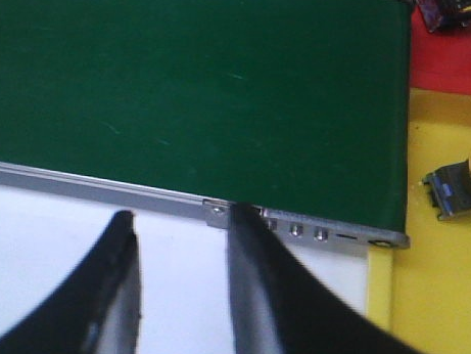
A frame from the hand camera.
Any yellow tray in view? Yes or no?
Yes.
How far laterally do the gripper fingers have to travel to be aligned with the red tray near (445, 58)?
Right: 0.197 m.
